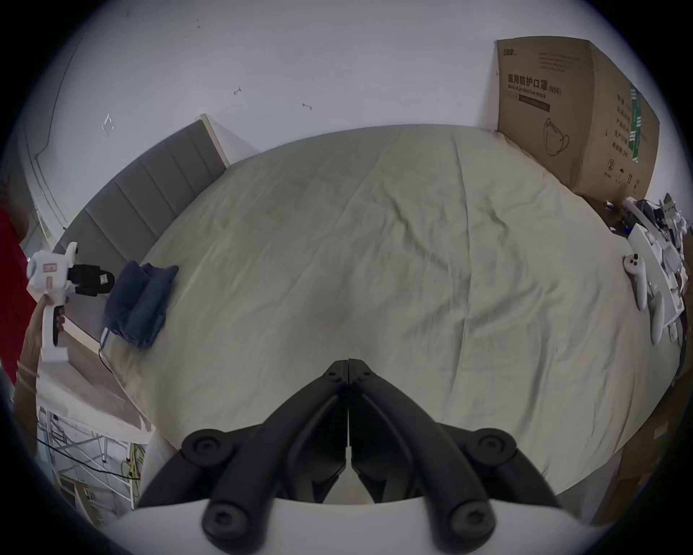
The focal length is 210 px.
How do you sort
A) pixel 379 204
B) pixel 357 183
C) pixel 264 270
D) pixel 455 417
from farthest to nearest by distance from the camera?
pixel 357 183 → pixel 379 204 → pixel 264 270 → pixel 455 417

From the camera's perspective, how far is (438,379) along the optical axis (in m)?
0.171

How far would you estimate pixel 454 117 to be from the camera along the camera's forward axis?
67.5 cm

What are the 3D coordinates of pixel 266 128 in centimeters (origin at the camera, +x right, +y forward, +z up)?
(-42.2, 84.5, 78.8)

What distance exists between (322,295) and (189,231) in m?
0.557

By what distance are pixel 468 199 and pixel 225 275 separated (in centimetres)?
47.3

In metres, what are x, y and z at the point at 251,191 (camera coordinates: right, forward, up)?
(-0.292, 0.552, 0.264)

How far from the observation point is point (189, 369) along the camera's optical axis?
0.228 metres

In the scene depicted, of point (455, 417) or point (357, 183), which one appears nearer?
point (455, 417)

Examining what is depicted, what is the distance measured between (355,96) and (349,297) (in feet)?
3.125

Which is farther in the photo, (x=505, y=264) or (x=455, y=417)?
(x=505, y=264)

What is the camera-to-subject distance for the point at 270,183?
55.1 cm

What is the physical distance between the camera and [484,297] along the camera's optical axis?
209 millimetres

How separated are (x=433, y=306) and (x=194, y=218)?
0.777 m

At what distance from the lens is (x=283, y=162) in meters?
0.668

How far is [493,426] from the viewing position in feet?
0.411

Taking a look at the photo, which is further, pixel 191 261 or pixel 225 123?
pixel 225 123

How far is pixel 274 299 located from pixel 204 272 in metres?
0.207

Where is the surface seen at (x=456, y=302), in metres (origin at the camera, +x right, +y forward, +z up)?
(0.128, 0.216, -0.028)

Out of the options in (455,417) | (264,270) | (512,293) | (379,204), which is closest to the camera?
(455,417)

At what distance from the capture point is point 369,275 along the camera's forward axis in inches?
10.48

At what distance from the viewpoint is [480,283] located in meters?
0.222

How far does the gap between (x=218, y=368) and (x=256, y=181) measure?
600mm
